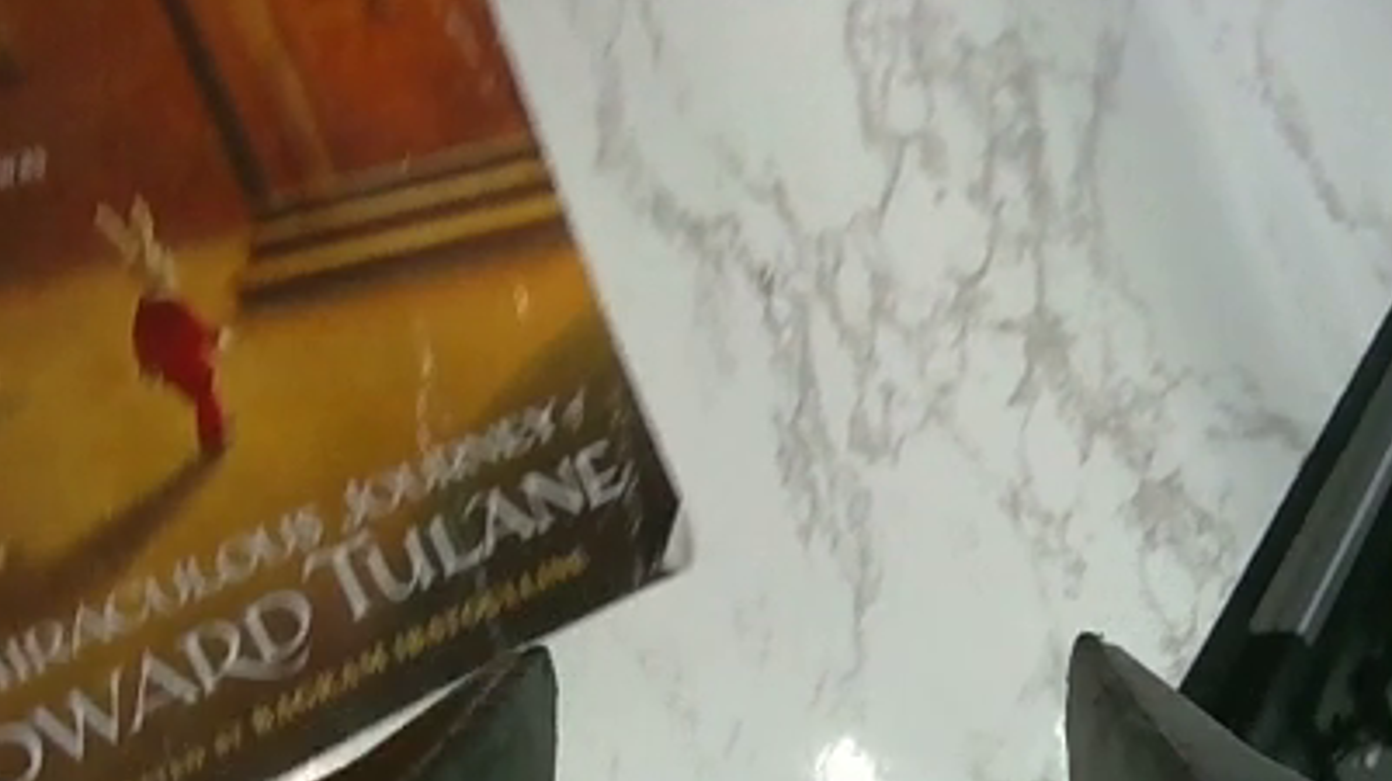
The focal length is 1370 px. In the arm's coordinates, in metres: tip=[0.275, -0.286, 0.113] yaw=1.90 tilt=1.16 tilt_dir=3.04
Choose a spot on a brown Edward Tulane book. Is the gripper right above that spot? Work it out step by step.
Brown Edward Tulane book: pixel (168, 411)
Where the gripper would land: (380, 675)
Error right in the image ≈ -0.043 m
Error up in the image ≈ 0.036 m
Image right, in the arm's axes = (cos(yaw), sin(yaw)) = (cos(1.90), sin(1.90)) = (-0.323, 0.946)
Image up, in the arm's axes = (-sin(yaw), cos(yaw)) = (-0.946, -0.323)
Move = error right · image right + error up · image up = -0.043 · (-0.323, 0.946) + 0.036 · (-0.946, -0.323) = (-0.020, -0.052) m
Goal = tip + move = (0.275, -0.286) + (-0.020, -0.052) = (0.255, -0.338) m
Length of the move = √((-0.020)² + (-0.052)²) = 0.056 m
Lined up (within 0.02 m)? 0.056 ≥ 0.02, so no
